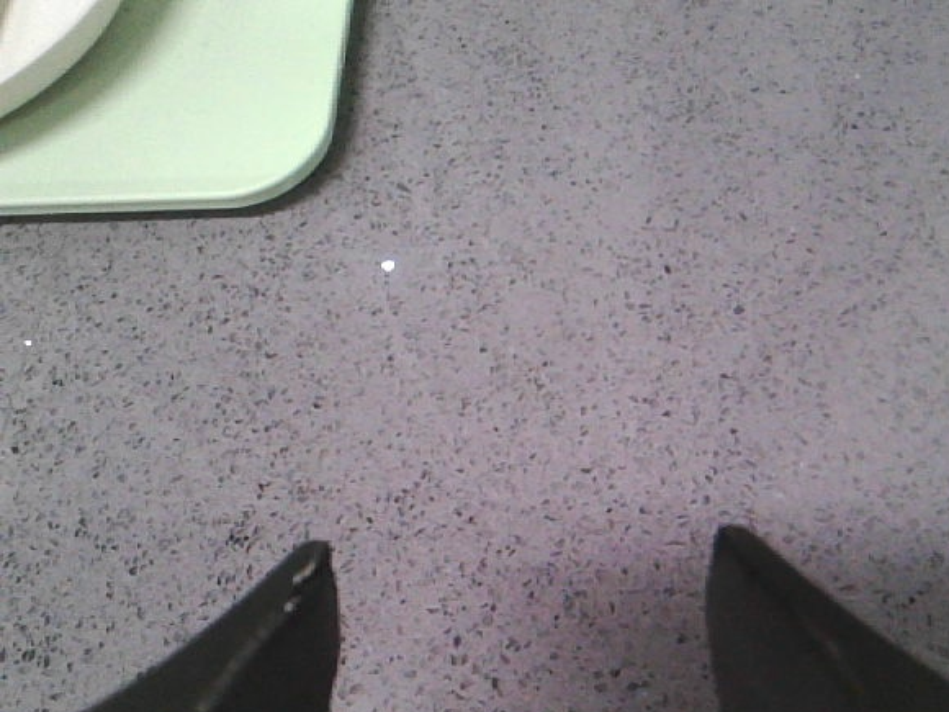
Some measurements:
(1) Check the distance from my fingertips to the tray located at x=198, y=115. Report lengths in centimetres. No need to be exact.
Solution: 27
